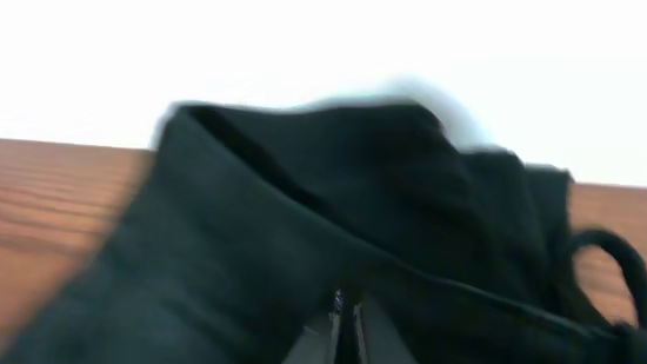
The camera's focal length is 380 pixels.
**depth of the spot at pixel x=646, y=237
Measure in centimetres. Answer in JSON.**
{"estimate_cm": 18.7}

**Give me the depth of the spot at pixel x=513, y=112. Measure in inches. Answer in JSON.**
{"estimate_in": 7.4}

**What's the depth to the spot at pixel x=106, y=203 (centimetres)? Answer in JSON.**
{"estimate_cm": 26.6}

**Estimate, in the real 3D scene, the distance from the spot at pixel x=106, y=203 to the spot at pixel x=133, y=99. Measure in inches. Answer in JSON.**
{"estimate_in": 2.9}

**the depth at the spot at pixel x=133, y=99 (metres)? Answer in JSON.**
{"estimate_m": 0.249}

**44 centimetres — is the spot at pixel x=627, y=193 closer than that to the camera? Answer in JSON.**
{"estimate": true}

